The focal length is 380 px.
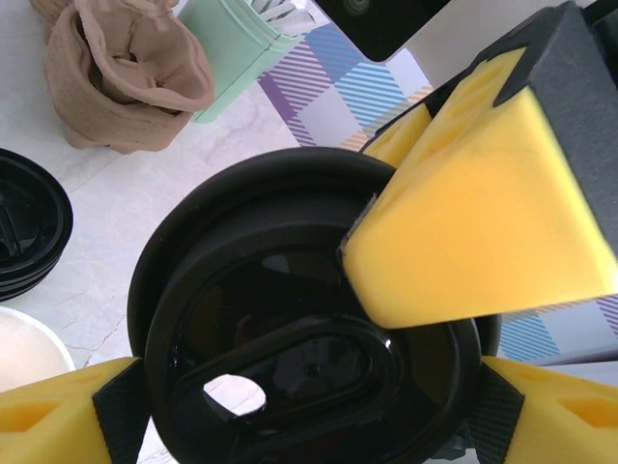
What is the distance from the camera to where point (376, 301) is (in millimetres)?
60

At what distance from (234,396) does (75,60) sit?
308 mm

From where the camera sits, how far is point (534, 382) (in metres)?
0.073

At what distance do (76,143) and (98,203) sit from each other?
5.6cm

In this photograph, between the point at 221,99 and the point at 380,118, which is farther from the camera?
the point at 380,118

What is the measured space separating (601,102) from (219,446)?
0.106 meters

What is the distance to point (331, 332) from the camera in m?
0.075

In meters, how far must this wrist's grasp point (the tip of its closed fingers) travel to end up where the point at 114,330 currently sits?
0.263

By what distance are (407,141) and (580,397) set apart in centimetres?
6.5

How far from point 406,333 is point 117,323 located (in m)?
0.292

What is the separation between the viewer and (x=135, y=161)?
380mm

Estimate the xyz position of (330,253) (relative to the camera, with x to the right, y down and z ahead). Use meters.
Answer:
(0.005, 0.004, 0.072)

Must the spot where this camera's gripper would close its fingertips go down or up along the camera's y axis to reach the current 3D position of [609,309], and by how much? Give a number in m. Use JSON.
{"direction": "down", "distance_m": 0.082}

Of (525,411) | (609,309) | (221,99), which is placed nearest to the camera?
(525,411)

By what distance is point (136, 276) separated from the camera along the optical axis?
85 millimetres

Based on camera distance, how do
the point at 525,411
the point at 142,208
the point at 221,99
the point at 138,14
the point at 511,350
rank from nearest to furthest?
1. the point at 525,411
2. the point at 138,14
3. the point at 142,208
4. the point at 221,99
5. the point at 511,350

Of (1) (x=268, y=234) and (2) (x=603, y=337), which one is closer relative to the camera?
(1) (x=268, y=234)

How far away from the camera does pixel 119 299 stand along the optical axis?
0.315m

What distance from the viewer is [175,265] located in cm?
8.4

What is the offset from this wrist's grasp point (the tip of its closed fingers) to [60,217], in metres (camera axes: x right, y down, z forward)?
(-0.161, -0.046, 0.154)

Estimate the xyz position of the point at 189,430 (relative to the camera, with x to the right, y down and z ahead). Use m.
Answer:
(-0.027, 0.047, 0.089)

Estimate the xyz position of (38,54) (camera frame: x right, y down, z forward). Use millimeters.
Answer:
(-247, -166, 349)

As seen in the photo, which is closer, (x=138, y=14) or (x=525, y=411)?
(x=525, y=411)

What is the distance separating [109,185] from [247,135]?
0.748ft

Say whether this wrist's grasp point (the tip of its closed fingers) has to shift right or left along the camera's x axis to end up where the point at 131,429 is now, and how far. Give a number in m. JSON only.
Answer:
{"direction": "left", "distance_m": 0.039}

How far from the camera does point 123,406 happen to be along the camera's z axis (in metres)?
0.080

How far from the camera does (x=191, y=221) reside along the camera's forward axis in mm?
81
